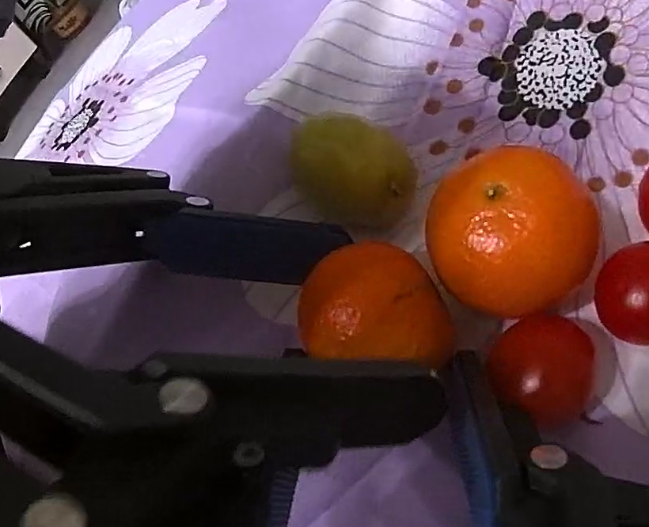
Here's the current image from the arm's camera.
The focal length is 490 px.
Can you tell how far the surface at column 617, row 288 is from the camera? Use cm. Roughly 10.3 cm.
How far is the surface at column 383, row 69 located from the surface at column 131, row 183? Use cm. About 10.6 cm, straight-line.
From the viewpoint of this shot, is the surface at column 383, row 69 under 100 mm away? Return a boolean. False
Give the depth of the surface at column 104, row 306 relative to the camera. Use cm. Roughly 18.0 cm.
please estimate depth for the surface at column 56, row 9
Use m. The depth is 1.766 m.
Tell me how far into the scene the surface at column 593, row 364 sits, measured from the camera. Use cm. Maybe 10.3 cm.
